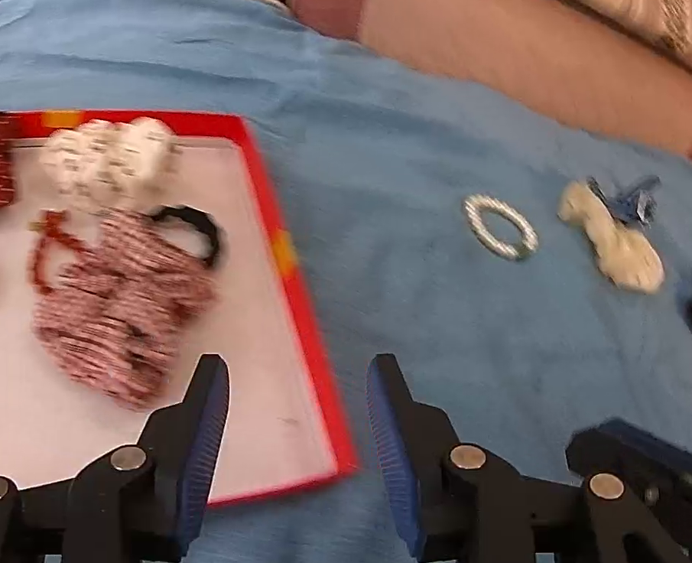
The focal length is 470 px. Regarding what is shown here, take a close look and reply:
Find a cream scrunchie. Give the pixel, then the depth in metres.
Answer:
(614, 239), 0.370 metres

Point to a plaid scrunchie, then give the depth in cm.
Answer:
[121, 316], 18.6 cm

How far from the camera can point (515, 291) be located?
0.341m

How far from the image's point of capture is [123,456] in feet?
0.242

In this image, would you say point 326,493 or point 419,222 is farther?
point 419,222

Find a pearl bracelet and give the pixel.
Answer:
[499,228]

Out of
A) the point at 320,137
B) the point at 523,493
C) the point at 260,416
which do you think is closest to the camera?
the point at 523,493

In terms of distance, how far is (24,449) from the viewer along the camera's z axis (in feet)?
0.535

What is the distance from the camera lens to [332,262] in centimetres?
30.3

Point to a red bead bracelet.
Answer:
[48, 255]

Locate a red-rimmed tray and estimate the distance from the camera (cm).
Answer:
(312,339), 22.7 cm

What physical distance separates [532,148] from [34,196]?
0.494m

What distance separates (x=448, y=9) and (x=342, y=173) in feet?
1.241

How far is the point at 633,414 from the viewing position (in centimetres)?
29.2

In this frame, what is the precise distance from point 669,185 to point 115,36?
780mm

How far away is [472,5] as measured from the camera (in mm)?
556

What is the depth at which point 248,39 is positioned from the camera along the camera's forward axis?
48.6 cm

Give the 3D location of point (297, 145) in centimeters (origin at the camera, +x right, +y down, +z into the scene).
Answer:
(-3.8, -11.1, 37.1)

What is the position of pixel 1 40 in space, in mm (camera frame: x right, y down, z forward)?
(-375, -262, 362)

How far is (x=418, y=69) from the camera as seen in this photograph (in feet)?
2.006

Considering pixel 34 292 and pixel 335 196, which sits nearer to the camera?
pixel 34 292

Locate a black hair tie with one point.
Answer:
(199, 224)

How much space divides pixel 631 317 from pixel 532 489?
362 millimetres
